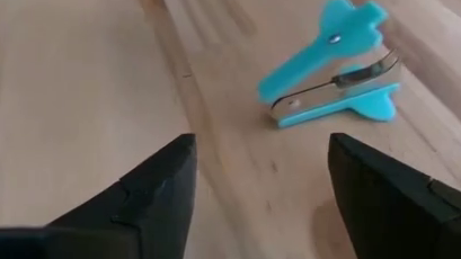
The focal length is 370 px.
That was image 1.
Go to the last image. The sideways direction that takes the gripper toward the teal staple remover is right.
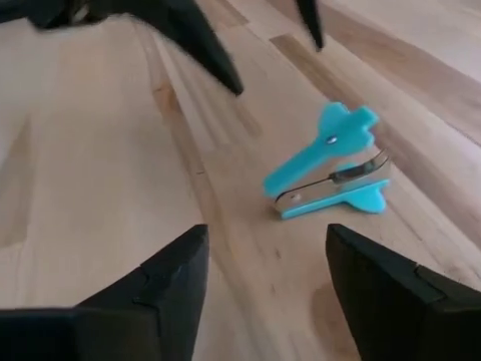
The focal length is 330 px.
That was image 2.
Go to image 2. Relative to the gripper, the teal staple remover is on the right.
